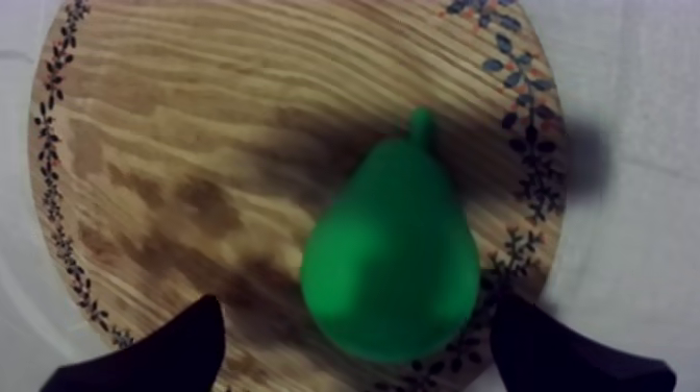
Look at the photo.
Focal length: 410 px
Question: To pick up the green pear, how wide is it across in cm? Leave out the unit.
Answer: 6.4

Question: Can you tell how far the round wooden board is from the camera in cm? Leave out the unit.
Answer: 20.2

